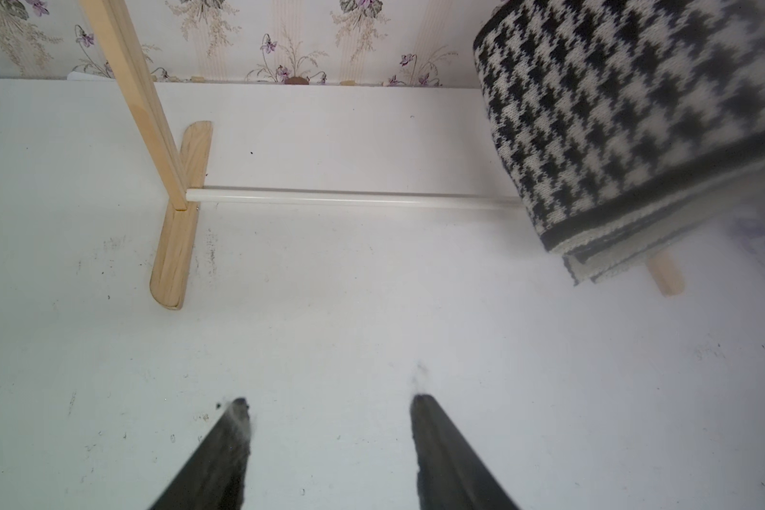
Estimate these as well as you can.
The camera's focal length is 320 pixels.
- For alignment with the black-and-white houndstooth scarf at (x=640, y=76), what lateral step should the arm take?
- Around 20.7 centimeters right.
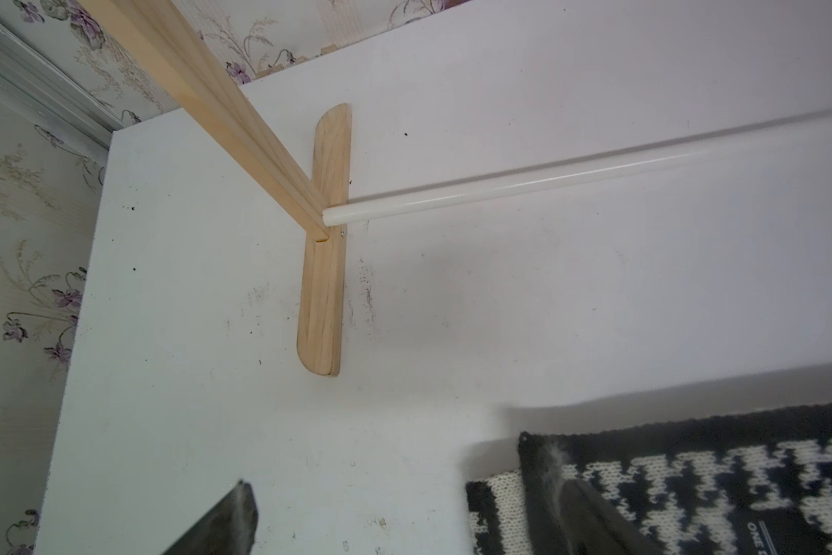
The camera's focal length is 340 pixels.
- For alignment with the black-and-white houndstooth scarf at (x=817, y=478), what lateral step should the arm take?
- Around 18.3 centimeters right.
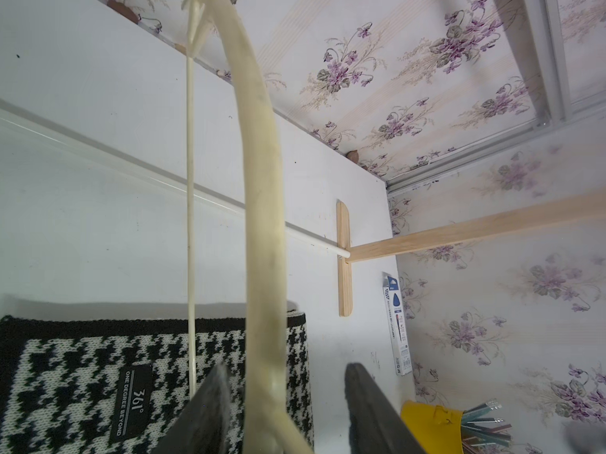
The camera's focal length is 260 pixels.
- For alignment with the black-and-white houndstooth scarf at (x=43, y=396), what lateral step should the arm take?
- Around 19.5 centimeters left.
